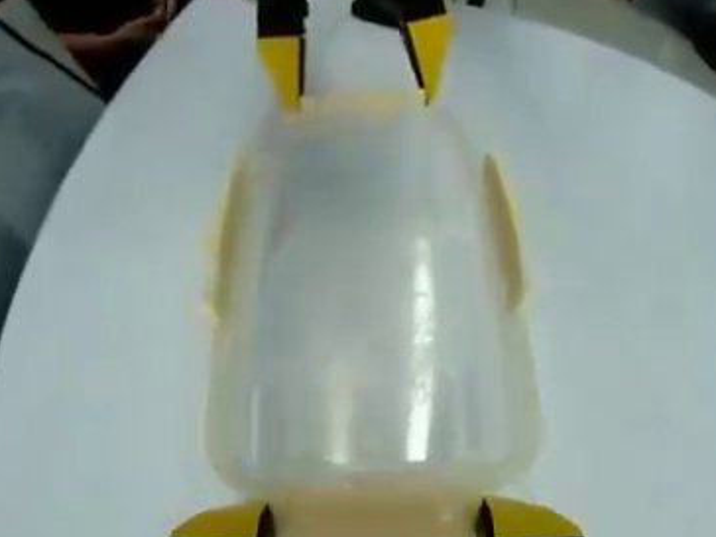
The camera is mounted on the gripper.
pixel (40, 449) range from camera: 183 millimetres
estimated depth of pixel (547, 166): 329 millimetres
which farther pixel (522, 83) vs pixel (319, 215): pixel (522, 83)
